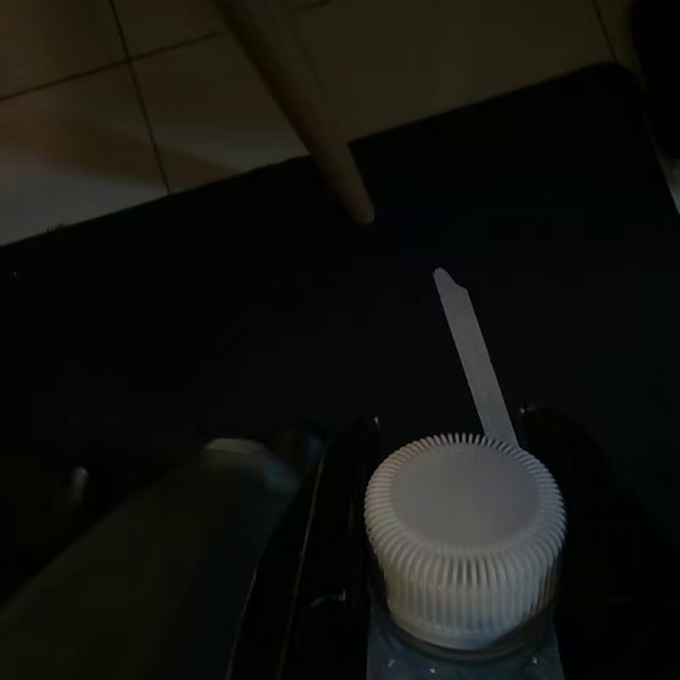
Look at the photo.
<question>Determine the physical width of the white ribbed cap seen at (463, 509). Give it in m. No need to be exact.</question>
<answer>0.02 m.</answer>
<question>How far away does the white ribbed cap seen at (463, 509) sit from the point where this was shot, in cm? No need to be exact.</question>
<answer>7 cm.</answer>
